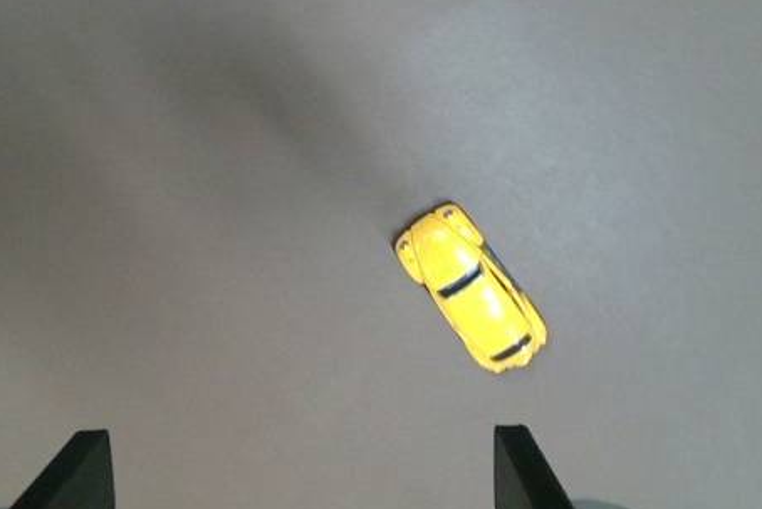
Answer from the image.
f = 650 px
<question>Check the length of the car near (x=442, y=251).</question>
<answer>~10.4 centimeters</answer>
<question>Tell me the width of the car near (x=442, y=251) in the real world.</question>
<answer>~4.2 centimeters</answer>
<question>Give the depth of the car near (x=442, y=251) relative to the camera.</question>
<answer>~35.2 centimeters</answer>
